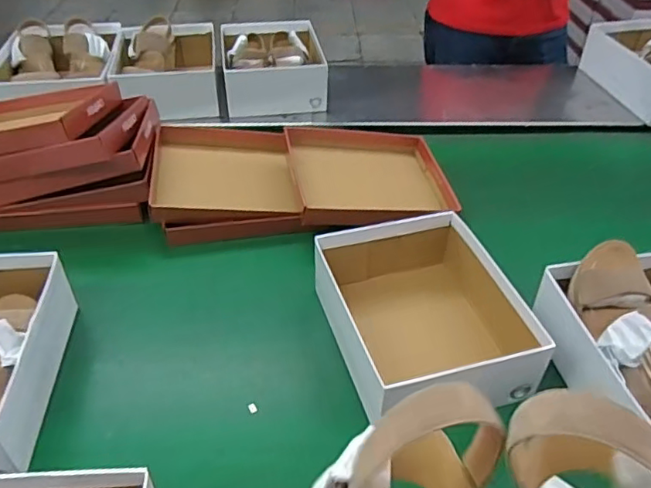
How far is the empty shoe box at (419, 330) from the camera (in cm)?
75.3
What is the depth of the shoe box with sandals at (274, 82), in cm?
127.3
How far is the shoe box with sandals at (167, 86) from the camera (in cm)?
126.4
